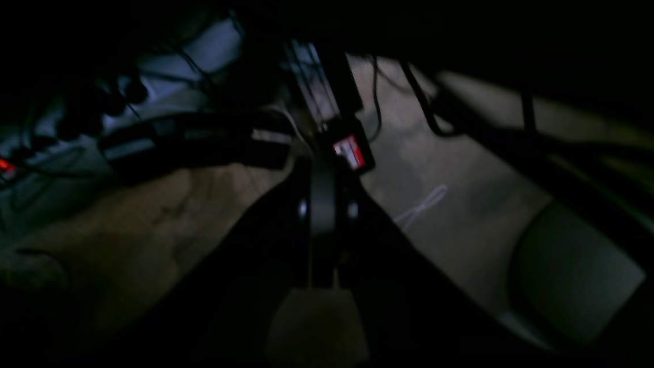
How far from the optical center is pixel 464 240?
1065 mm

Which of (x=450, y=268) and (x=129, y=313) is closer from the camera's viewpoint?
(x=129, y=313)

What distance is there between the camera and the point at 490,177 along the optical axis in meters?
0.973

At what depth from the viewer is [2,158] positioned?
515 mm

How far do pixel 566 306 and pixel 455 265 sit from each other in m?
0.366

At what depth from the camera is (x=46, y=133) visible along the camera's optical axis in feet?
1.702

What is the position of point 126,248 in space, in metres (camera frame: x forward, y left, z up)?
(0.697, 0.462, -0.147)

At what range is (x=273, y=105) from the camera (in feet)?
2.125

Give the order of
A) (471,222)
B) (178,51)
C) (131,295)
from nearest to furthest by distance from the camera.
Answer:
(178,51)
(131,295)
(471,222)

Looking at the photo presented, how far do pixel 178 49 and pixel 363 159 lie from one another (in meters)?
0.413

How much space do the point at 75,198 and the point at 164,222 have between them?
0.569 feet

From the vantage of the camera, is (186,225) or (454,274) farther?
(454,274)

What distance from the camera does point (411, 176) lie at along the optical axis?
880mm

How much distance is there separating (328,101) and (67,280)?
0.711m

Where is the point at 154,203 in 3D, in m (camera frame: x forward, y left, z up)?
(0.676, 0.382, -0.043)

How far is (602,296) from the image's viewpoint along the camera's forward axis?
93.3cm

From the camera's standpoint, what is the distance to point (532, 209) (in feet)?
3.601

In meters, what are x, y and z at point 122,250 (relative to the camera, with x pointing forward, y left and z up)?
(0.697, 0.470, -0.154)

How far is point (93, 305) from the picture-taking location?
0.728 m

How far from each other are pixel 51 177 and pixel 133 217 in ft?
0.532

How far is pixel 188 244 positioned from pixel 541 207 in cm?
115.3

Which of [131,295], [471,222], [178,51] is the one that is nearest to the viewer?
[178,51]

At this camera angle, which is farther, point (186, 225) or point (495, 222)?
point (495, 222)
